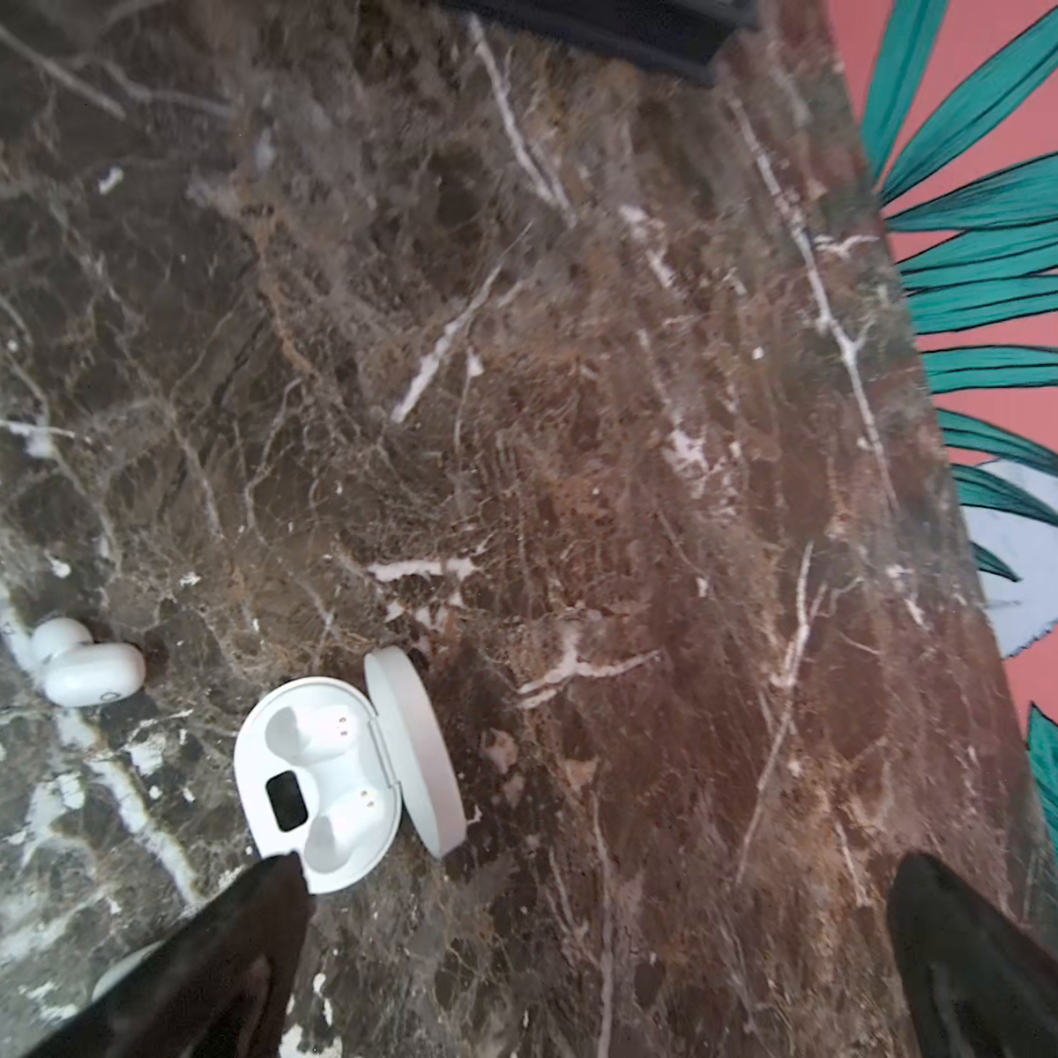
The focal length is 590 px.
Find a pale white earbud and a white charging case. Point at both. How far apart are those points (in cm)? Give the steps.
Pale white earbud: pixel (86, 674), depth: about 15.9 cm
White charging case: pixel (298, 777), depth: about 17.6 cm
Offset in the image plane: about 5.8 cm
Depth offset = 17.6 - 15.9 = 1.7 cm
Distance = sqrt(offset in the image plane^2 + depth offset^2) = sqrt(5.8^2 + 1.7^2) = 6.0 cm
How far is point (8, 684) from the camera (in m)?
0.161
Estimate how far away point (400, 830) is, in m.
0.205
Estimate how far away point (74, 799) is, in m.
0.164
